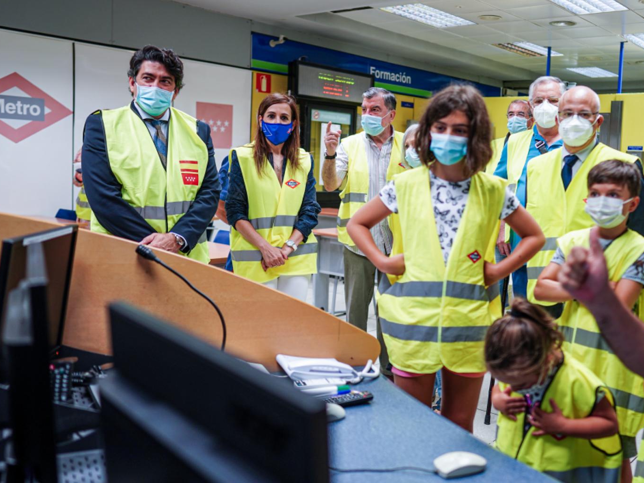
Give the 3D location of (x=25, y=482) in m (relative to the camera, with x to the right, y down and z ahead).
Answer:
(-0.38, 0.31, 0.86)

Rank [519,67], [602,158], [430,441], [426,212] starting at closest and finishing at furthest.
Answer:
[430,441]
[426,212]
[602,158]
[519,67]

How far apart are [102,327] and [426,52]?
8.02 m

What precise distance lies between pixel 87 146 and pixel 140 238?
1.25 ft

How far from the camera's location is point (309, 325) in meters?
1.71

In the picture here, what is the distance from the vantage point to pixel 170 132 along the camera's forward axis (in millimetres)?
2474

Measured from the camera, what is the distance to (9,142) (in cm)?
538

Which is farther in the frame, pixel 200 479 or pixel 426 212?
pixel 426 212

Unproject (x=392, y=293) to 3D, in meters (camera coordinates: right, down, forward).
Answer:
(0.20, 0.15, 1.82)

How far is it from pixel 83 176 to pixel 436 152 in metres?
1.30

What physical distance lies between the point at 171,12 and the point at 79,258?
17.2 feet

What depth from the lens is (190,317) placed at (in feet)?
5.38

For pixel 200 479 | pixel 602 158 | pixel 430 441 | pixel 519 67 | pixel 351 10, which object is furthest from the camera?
pixel 519 67

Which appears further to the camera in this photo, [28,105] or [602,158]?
[28,105]

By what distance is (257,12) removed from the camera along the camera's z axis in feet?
21.7

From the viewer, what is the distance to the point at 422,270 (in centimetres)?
176

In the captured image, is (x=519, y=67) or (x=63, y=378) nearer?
(x=63, y=378)

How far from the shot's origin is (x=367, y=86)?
8.13 meters

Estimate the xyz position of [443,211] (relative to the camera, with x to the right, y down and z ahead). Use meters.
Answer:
(0.35, -0.09, 1.80)

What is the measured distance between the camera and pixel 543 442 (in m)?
1.47

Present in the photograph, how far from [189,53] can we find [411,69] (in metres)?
4.00

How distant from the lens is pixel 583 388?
1.45 meters

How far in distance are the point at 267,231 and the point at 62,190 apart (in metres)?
3.38
